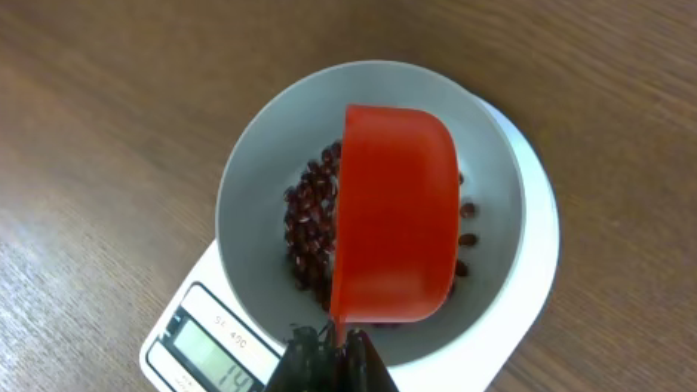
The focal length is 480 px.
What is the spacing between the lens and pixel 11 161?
0.338 m

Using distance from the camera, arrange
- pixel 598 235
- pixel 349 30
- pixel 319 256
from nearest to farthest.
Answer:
pixel 319 256
pixel 598 235
pixel 349 30

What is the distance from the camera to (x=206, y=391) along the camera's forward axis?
253 mm

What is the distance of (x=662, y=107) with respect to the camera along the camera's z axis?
248 millimetres

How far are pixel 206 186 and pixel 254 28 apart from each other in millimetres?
109

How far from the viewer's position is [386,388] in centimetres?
7.0

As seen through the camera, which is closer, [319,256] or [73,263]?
[319,256]

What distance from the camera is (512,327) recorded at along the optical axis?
216 mm

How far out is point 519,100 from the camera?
265mm

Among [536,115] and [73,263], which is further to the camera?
[73,263]

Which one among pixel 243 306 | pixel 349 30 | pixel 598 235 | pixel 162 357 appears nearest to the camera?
pixel 243 306

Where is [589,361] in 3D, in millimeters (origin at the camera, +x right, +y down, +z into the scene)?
(114, 78, 232)

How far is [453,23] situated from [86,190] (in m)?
0.260

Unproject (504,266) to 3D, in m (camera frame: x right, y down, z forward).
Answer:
(0.057, 0.025, 0.177)

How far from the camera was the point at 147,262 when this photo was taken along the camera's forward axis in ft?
0.971

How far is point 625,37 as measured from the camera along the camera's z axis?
0.259 m

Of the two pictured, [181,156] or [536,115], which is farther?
[181,156]

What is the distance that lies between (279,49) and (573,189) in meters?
0.193

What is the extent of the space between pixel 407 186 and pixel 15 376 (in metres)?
0.319

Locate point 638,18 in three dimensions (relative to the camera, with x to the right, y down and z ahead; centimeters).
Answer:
(15.8, -9.7, 26.0)

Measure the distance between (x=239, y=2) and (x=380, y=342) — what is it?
24.4 cm

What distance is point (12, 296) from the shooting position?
313mm

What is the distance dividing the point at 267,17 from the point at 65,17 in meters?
0.169
